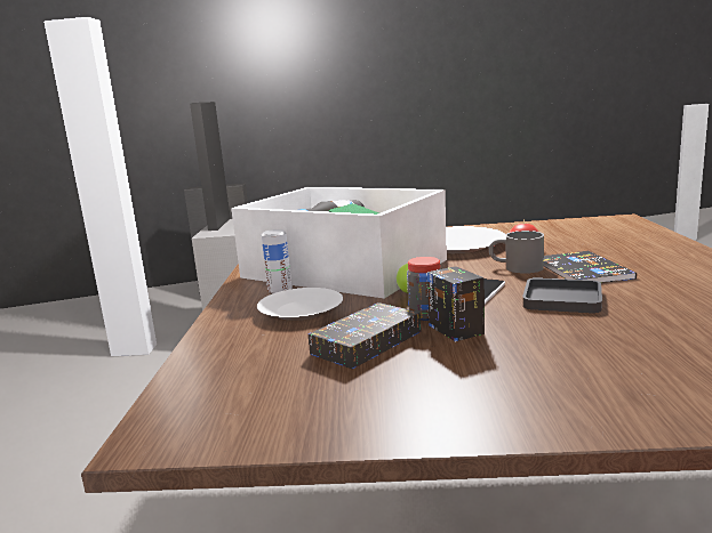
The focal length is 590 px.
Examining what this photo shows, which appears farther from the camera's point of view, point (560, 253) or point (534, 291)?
point (560, 253)

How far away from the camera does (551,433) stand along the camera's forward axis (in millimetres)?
703

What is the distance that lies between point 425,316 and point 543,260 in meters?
0.391

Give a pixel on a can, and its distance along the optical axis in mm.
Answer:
(277, 260), 1244 mm

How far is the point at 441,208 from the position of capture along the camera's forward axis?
1385 millimetres

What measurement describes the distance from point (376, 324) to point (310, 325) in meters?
0.164

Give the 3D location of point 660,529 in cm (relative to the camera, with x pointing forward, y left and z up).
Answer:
(149.8, -75.2, -65.2)

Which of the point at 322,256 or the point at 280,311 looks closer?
the point at 280,311

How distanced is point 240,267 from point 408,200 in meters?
0.435

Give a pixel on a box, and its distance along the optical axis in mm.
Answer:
[456, 303], 953 mm

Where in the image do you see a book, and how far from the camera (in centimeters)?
(586, 267), 125.9 centimeters

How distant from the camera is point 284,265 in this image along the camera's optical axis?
4.112 feet

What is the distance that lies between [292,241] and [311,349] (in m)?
0.394

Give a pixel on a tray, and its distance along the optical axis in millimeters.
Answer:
(562,292), 1151 millimeters

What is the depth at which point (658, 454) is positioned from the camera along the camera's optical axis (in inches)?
26.09

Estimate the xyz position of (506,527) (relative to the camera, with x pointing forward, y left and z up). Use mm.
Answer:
(1530, -385, -669)

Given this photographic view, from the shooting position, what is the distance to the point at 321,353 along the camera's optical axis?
93.8 cm

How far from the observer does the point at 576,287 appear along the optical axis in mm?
1171

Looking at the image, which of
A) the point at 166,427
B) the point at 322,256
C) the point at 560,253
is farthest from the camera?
the point at 560,253

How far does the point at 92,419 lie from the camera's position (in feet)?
7.201

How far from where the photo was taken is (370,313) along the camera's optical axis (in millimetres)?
1020
